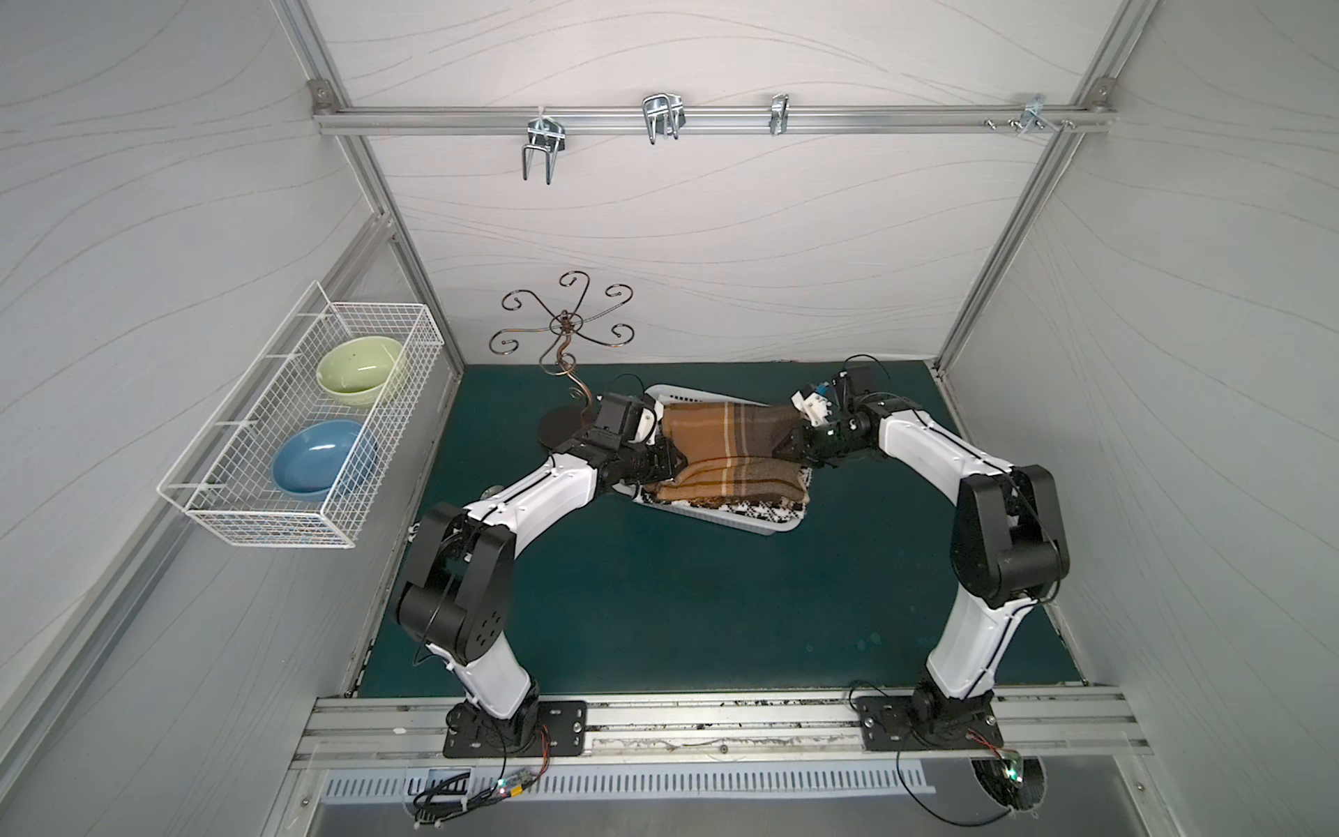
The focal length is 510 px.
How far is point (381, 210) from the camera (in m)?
0.923
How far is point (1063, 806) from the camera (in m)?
0.694
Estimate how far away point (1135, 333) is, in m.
0.748
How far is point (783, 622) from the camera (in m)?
0.856
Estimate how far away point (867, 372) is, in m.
0.797
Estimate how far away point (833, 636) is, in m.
0.833
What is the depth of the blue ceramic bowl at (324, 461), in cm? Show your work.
Physical size: about 13.5 cm
Endpoints: (273, 461), (376, 461)
Apparent size = 376 - 273 = 103 px
Distance from the camera = focal length * physical size / apparent size = 510 * 13.5 / 103 = 66.8 cm
